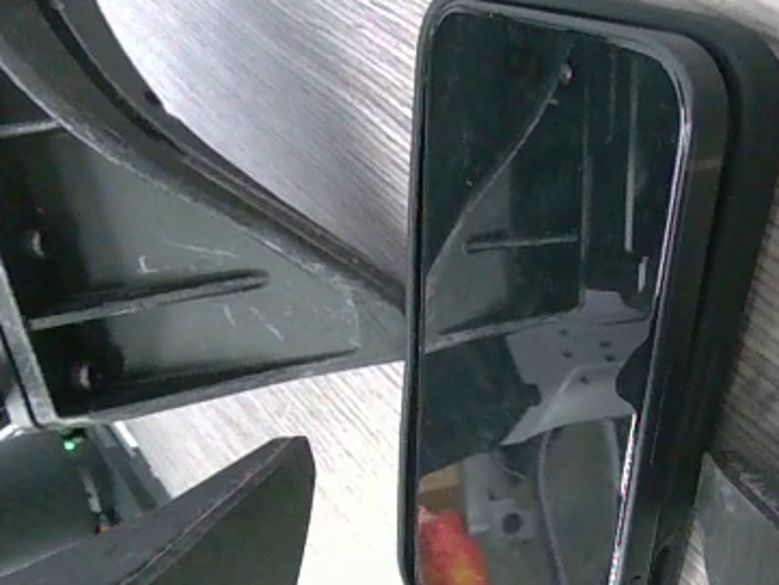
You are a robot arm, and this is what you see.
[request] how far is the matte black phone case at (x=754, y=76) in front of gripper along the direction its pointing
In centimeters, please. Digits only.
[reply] 2.4
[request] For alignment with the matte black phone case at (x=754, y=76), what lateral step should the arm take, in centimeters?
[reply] right: 3.6
